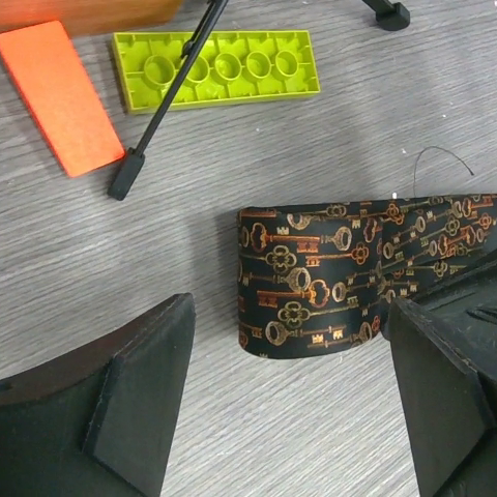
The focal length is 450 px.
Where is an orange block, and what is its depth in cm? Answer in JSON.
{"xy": [36, 49], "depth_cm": 16.4}
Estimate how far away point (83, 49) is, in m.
0.188
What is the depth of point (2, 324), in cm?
17.6
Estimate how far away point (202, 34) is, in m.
0.171
